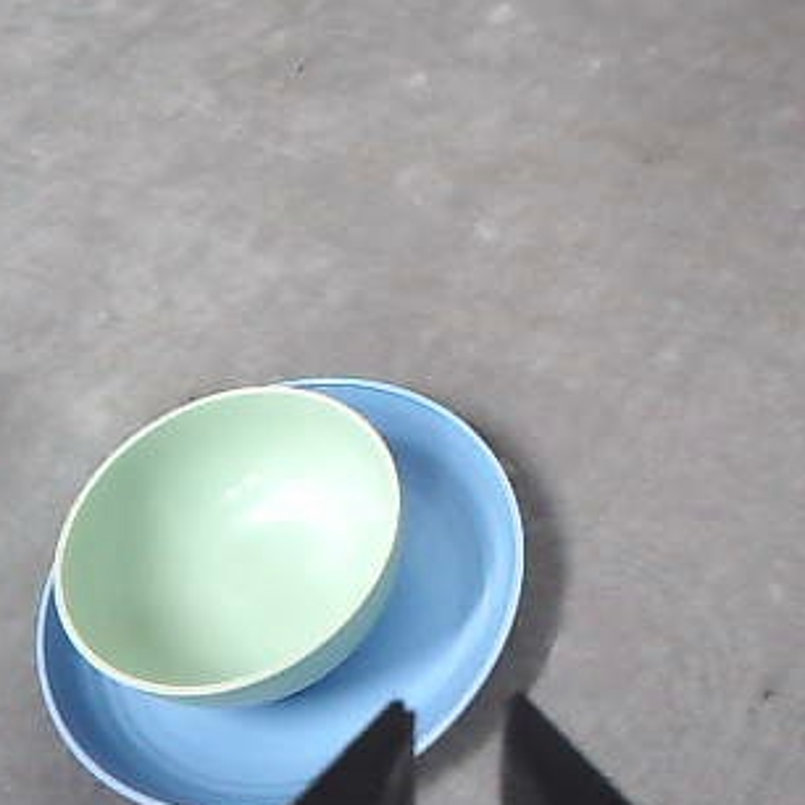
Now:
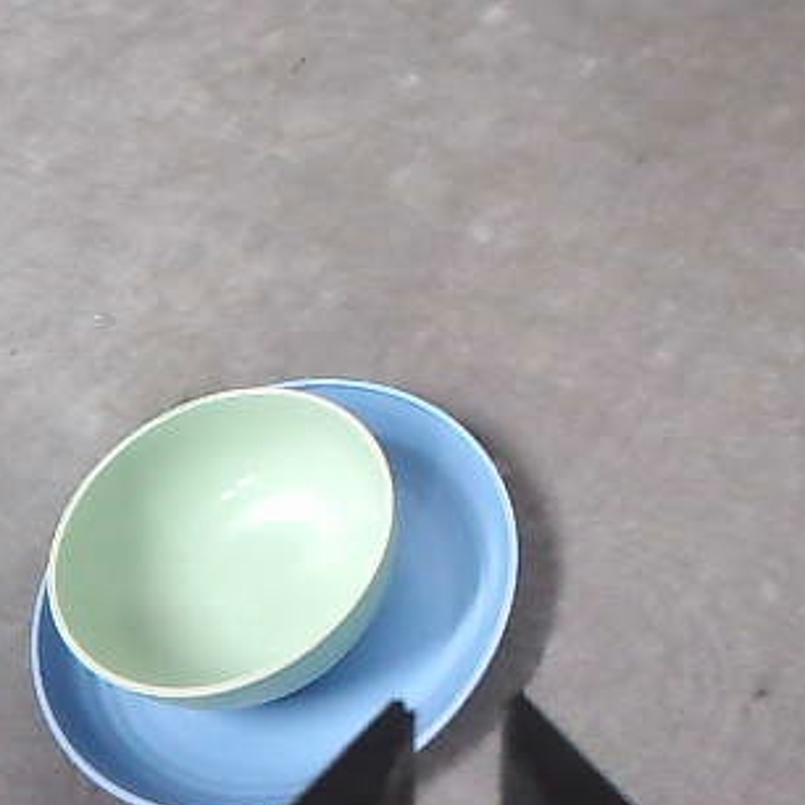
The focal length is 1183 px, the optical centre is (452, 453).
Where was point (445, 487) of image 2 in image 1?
[451, 487]
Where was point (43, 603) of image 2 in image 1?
[48, 602]
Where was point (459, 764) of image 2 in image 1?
[463, 764]
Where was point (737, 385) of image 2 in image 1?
[743, 385]
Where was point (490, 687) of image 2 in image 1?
[495, 688]
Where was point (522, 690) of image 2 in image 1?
[525, 691]
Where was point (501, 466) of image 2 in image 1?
[507, 466]
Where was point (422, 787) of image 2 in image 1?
[426, 787]
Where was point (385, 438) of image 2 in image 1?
[391, 437]
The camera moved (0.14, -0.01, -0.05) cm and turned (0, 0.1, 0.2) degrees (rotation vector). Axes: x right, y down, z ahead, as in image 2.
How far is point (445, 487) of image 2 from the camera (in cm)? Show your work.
Match in image 1: (451, 487)
Lens distortion: small
Corrected for the turn = (451, 487) rotated by (0, -0.1, -0.2) degrees = (449, 487)
Parallax in x = 449 - 445 = 4 px, too small to triangulate
Depth by eye ~ 49.7 cm
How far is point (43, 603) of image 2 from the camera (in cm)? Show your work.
Match in image 1: (48, 602)
Lens distortion: small
Corrected for the turn = (48, 602) rotated by (0, -0.1, -0.2) degrees = (46, 604)
Parallax in x = 46 - 43 = 3 px, too small to triangulate
Depth by eye ~ 49.2 cm
